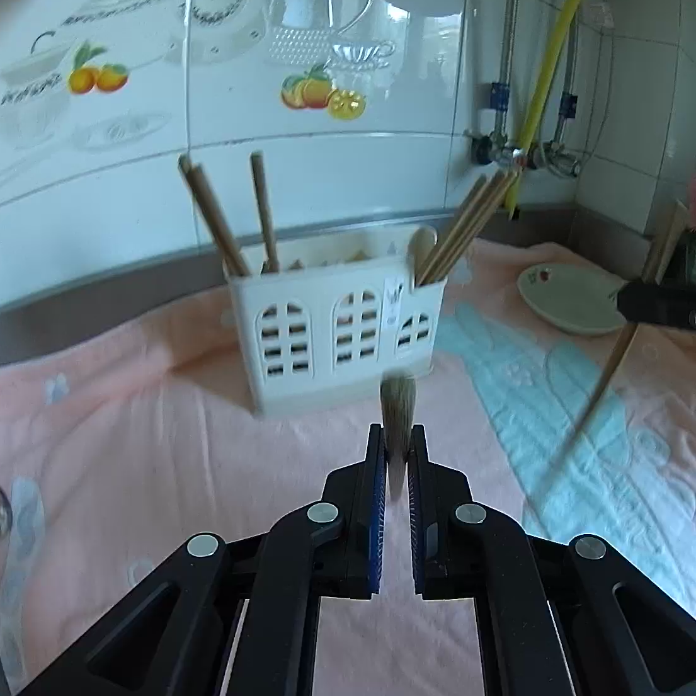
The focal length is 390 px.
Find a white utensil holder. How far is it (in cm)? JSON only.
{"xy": [322, 330], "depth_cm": 31.1}
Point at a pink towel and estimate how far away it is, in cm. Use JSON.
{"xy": [122, 444], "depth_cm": 28.2}
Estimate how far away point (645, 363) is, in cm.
44.6
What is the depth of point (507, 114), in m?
0.490
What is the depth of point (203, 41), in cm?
25.6
